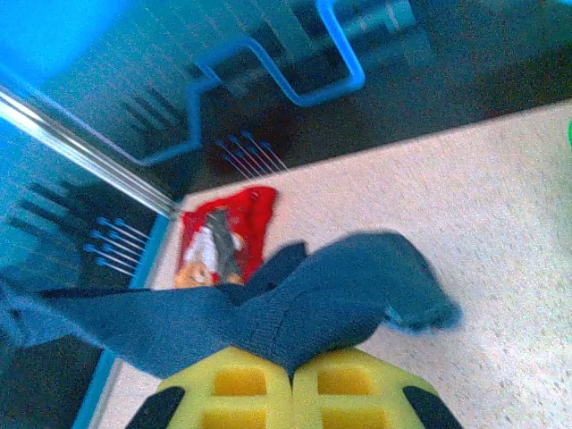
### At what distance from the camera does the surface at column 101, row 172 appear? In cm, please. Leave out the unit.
86.6

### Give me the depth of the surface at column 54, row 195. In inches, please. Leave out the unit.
30.9

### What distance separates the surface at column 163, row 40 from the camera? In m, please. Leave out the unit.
0.539

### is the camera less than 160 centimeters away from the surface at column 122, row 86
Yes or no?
Yes

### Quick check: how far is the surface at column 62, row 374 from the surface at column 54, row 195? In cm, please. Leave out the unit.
39.6

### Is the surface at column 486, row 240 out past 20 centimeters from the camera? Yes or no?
Yes

